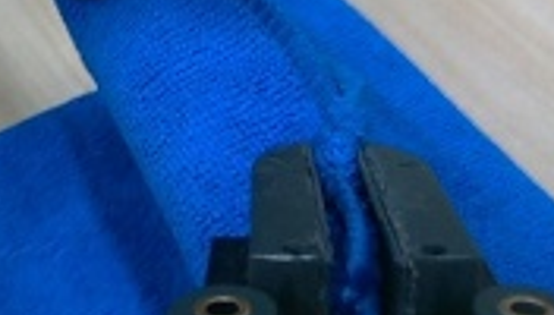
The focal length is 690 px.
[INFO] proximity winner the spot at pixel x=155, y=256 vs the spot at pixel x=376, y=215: spot at pixel x=376, y=215
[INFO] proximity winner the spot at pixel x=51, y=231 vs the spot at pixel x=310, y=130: spot at pixel x=310, y=130
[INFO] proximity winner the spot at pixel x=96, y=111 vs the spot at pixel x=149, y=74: spot at pixel x=149, y=74
